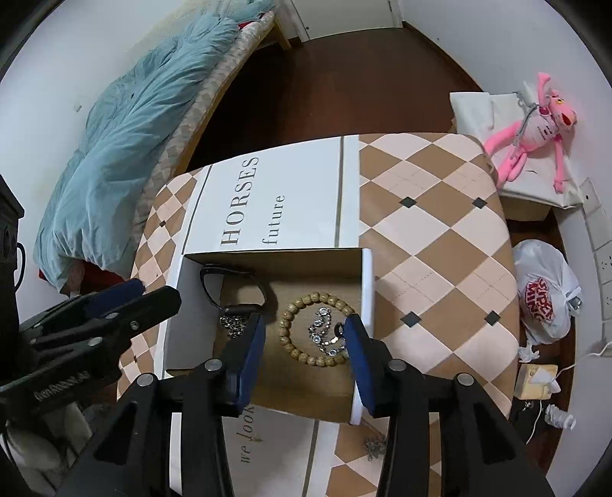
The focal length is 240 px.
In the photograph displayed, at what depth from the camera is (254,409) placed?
210 millimetres

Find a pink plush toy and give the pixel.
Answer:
[536,126]

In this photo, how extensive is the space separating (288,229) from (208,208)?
145 mm

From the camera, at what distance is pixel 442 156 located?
0.228m

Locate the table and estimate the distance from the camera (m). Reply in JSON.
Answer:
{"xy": [440, 268], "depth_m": 0.196}

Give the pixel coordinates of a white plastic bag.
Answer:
(547, 294)

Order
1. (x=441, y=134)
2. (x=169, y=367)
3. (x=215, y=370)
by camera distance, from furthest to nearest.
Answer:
(x=441, y=134) → (x=169, y=367) → (x=215, y=370)

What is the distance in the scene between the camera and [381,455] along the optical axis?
154 mm

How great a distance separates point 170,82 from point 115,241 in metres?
0.504

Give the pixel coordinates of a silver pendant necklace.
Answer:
(377, 445)

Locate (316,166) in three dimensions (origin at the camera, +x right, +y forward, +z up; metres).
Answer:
(0.016, 0.282, 0.118)

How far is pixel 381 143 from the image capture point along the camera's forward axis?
0.862 ft

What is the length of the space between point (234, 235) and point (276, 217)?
0.200 feet

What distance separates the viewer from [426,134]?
0.245m

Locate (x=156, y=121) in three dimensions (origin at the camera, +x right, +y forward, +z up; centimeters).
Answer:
(-36.8, 42.5, 34.3)

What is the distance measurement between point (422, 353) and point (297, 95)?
1363 mm

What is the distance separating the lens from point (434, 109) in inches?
30.62

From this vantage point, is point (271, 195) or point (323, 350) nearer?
point (323, 350)

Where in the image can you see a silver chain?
(230, 325)

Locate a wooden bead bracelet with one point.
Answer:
[295,329]

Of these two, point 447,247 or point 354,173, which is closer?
point 447,247

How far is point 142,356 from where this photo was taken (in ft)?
0.935

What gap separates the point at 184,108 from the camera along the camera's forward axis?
51.6 cm
